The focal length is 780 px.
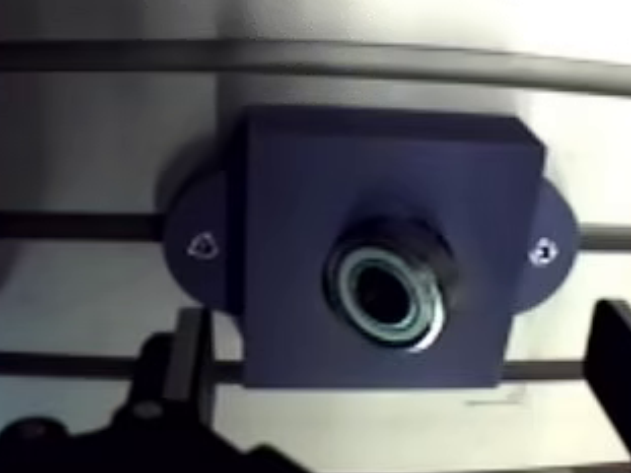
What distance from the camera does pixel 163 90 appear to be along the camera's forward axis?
200 millimetres

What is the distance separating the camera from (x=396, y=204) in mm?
193

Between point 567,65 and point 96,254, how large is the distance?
146 millimetres

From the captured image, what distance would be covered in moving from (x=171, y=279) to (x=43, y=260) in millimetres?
39

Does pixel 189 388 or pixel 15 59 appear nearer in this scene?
pixel 189 388

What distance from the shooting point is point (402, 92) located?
205 mm

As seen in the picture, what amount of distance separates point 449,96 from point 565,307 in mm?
82

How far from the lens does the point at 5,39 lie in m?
0.190

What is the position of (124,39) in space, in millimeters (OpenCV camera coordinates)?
(-50, -52, 198)

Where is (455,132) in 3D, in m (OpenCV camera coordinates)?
(0.035, -0.026, 0.192)

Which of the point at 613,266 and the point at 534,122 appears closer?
the point at 534,122

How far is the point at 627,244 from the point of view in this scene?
235 millimetres

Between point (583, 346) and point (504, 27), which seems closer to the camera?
point (504, 27)

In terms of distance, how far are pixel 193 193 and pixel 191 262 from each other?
20 mm

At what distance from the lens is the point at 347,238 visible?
0.637 feet

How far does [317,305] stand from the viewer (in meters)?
0.204

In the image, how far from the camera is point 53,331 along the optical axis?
0.759ft

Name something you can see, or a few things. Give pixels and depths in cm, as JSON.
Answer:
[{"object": "bearing", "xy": [390, 287], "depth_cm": 19.6}, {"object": "housing", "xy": [295, 181], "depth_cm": 18.8}]
